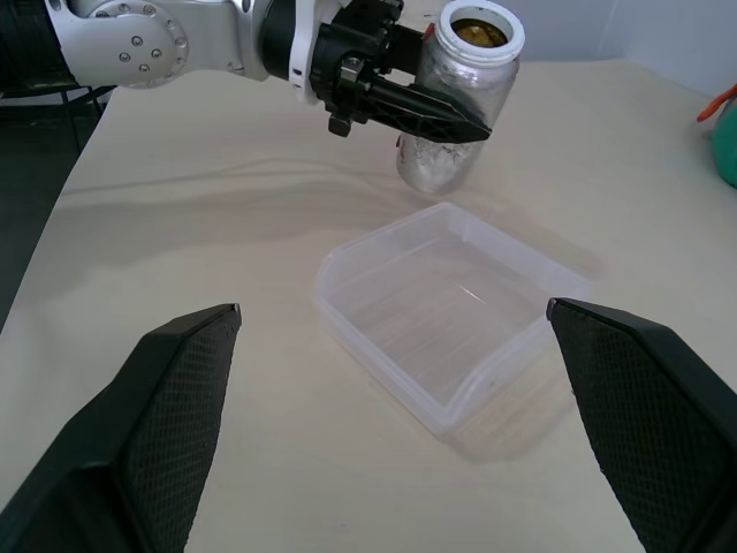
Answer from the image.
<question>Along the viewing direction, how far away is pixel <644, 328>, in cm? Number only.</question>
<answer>7.4</answer>
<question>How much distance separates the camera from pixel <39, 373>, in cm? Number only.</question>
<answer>22.5</answer>
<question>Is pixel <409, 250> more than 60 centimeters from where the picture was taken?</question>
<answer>No</answer>
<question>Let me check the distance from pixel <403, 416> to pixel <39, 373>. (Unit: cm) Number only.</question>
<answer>18.3</answer>
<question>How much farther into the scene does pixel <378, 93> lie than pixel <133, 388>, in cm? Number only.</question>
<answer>17.3</answer>
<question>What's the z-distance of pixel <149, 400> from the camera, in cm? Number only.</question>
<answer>6.1</answer>
